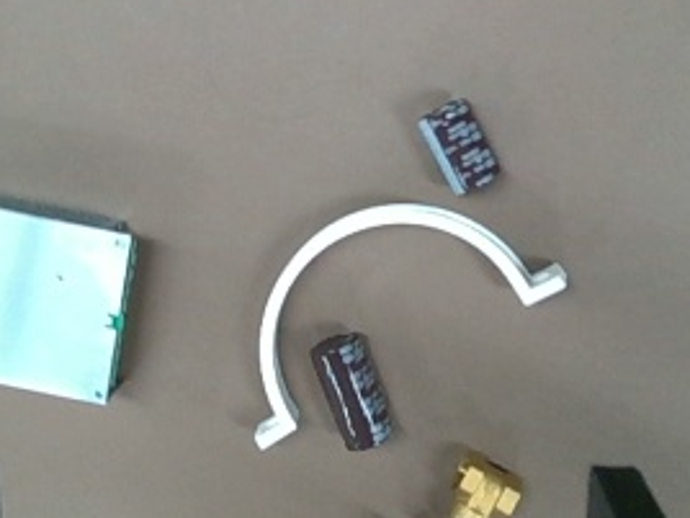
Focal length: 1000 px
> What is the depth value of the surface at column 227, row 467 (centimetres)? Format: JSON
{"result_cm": 61.9}
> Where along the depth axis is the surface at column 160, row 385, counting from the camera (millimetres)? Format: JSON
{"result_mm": 611}
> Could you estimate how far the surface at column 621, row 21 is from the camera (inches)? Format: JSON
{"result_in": 21.4}
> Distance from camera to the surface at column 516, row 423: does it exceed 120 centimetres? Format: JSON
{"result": false}
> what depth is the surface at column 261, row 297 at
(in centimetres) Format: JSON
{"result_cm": 59.4}
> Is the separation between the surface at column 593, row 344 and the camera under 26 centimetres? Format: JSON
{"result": false}
